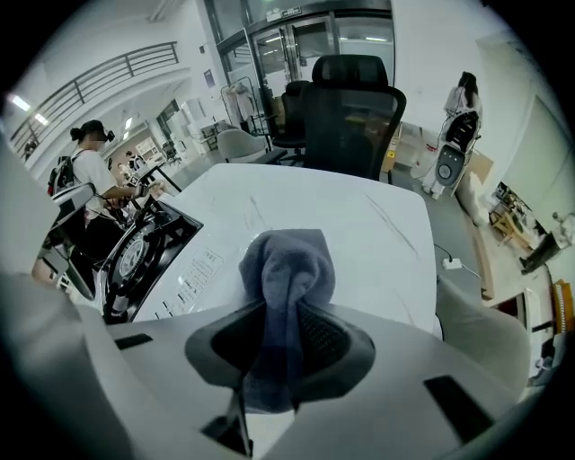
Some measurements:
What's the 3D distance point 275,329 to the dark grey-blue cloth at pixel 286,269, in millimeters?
46

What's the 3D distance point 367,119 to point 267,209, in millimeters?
659

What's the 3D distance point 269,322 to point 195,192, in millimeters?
455

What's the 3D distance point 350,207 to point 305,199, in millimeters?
91

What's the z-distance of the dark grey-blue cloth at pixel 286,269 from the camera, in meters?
0.101

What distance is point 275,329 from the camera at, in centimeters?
8.9

